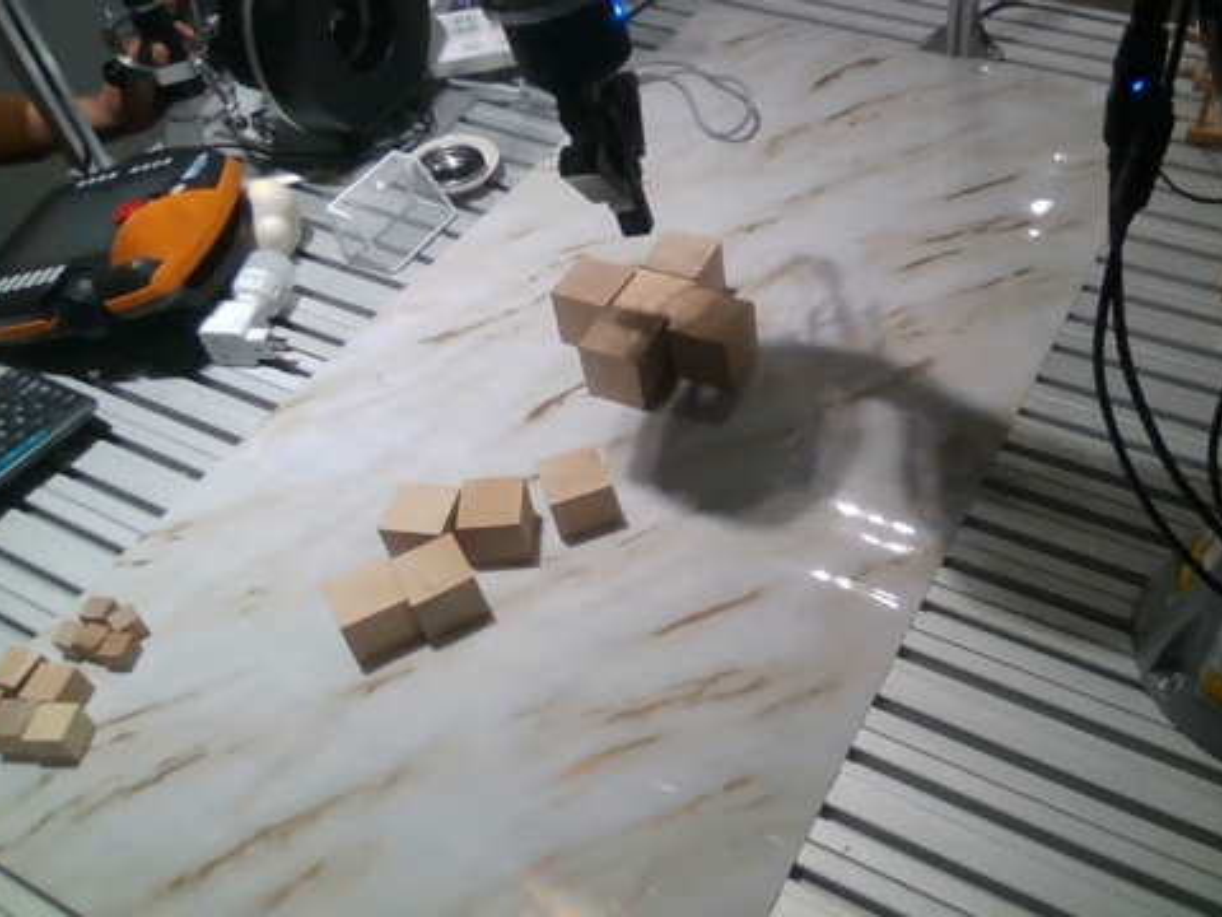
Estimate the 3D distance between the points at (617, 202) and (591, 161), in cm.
7.1
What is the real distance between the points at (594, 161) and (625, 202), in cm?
6.9
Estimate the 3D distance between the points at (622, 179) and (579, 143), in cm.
5.8
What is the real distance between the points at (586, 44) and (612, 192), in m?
0.098
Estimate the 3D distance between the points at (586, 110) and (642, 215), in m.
0.101
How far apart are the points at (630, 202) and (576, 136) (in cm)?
7.9
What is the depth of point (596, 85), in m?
0.762
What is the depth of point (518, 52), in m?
0.735
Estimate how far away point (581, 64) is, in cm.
72.9
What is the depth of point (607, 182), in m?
0.767
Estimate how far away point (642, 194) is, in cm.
83.4
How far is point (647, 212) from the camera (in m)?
0.844
